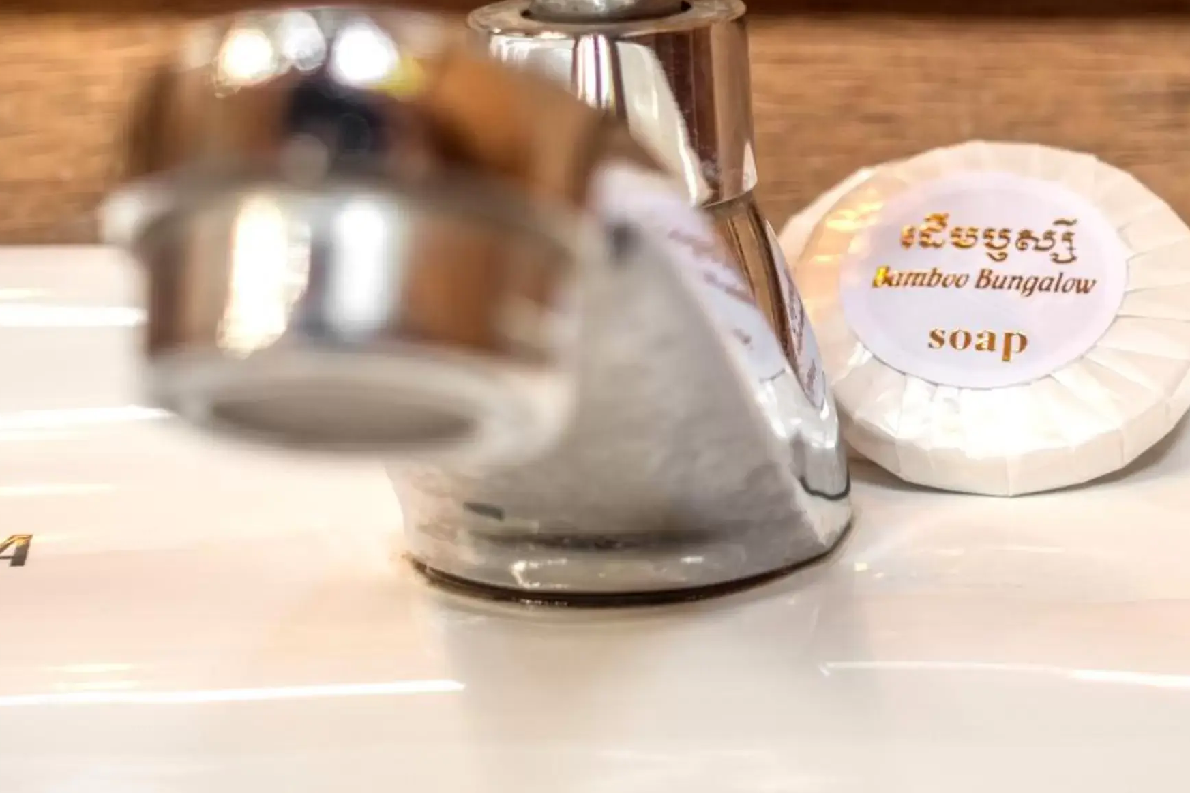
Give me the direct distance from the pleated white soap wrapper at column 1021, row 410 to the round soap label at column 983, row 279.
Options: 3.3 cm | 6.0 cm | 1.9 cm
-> 1.9 cm
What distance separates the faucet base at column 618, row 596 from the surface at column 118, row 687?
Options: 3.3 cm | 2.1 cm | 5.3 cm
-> 5.3 cm
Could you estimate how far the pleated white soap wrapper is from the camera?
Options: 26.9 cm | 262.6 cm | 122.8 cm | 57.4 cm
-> 26.9 cm
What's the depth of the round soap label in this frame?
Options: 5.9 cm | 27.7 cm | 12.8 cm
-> 27.7 cm
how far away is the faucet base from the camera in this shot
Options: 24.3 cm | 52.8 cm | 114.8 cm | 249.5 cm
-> 24.3 cm
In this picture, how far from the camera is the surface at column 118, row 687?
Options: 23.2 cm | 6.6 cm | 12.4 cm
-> 23.2 cm
